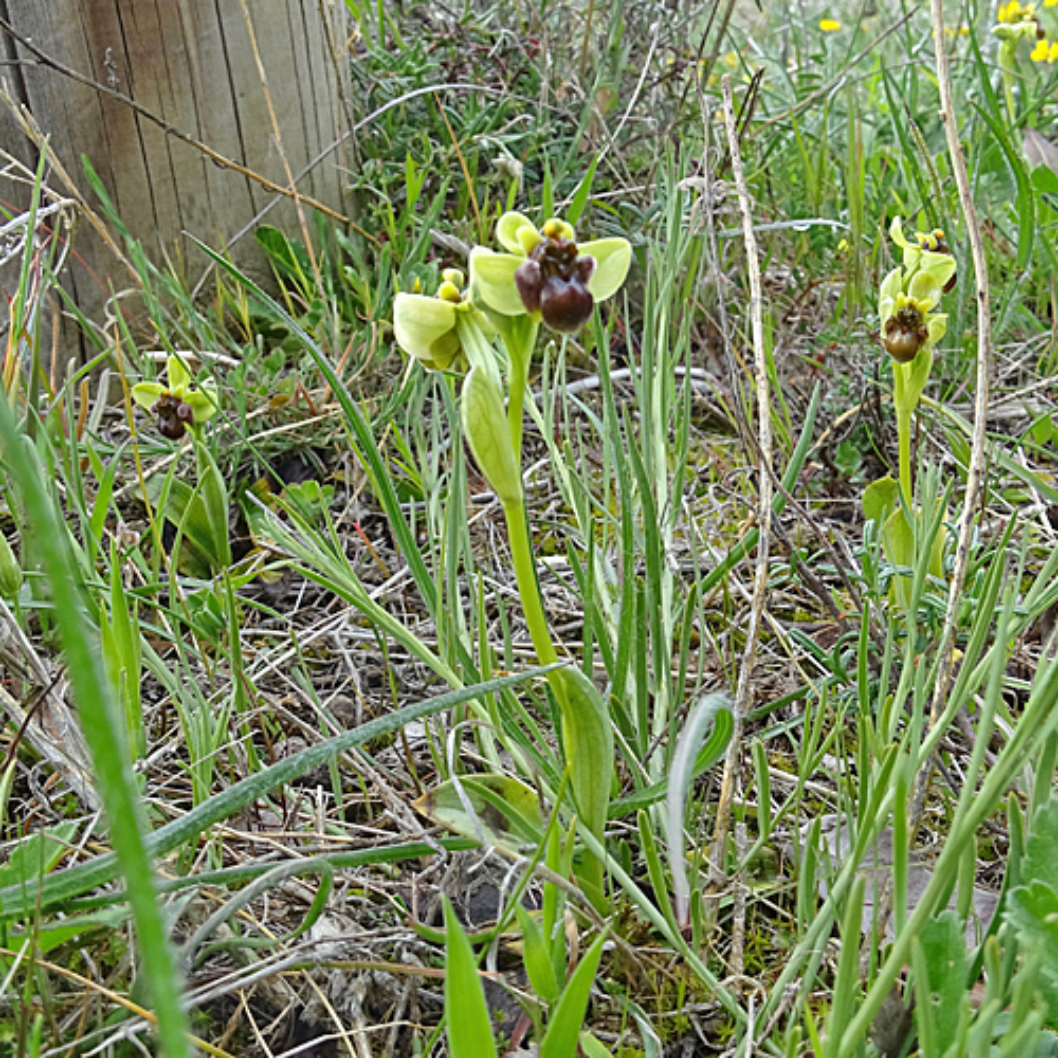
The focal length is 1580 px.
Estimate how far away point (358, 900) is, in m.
0.278
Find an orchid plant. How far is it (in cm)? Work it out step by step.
Position in the image: (496, 428)
Opposite edges: (502, 219), (597, 898)
Size in the image = sqrt((597 - 502)**2 + (898 - 219)**2) = 686 px
Real size ~ 11.3 cm
Depth = focal length * real size / size in the image = 1580 * 11.3 / 686 = 26.0 cm
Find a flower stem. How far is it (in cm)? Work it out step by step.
Position in the image: (530, 585)
Opposite edges: (511, 504), (557, 692)
Size in the image = sqrt((557 - 511)**2 + (692 - 504)**2) = 194 px
Real size ~ 3.3 cm
Depth = focal length * real size / size in the image = 1580 * 3.3 / 194 = 26.9 cm
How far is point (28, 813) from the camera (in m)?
0.301
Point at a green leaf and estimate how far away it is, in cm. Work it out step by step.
Position in the image: (682, 790)
Opposite edges: (680, 927), (699, 699)
Size in the image = sqrt((699 - 680)**2 + (927 - 699)**2) = 229 px
Real size ~ 3.7 cm
Depth = focal length * real size / size in the image = 1580 * 3.7 / 229 = 25.5 cm
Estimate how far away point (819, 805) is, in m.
0.305
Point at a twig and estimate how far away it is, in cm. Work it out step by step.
Position in the image: (760, 500)
Opposite edges: (716, 887), (728, 81)
Size in the image = sqrt((728 - 716)**2 + (887 - 81)**2) = 806 px
Real size ~ 14.4 cm
Depth = focal length * real size / size in the image = 1580 * 14.4 / 806 = 28.2 cm
